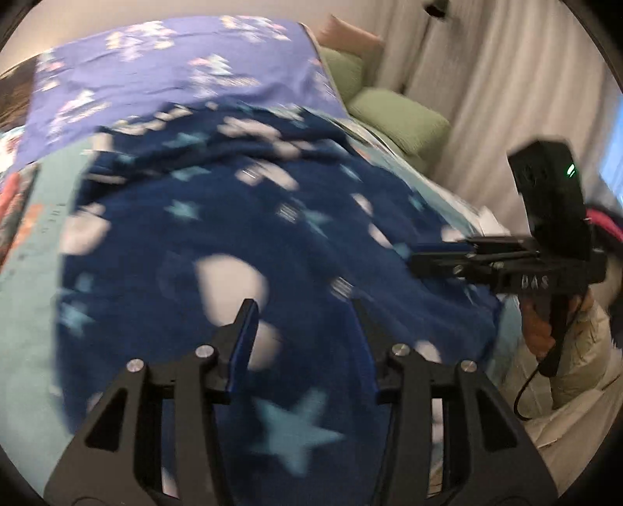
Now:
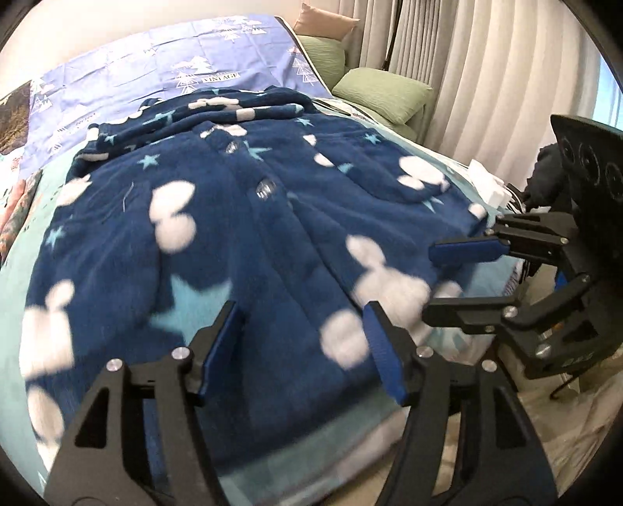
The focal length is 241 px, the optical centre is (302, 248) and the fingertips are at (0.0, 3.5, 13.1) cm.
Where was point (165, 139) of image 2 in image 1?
[194, 174]
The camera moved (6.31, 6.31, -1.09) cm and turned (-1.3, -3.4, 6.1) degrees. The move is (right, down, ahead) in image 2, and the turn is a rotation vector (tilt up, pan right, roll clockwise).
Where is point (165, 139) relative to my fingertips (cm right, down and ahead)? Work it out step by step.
In image 1: (194, 174)
Lens distortion: too large to triangulate
Estimated depth ~ 23.7 cm
Right of the camera ~ -16.7 cm
Down from the camera ~ -13.2 cm
From the fingertips = (right, down, depth) - fingertips = (-16.7, -13.2, 23.7) - (0.0, 3.5, 13.1) = (-16.7, -16.7, 10.6) cm
Between the fingers? no
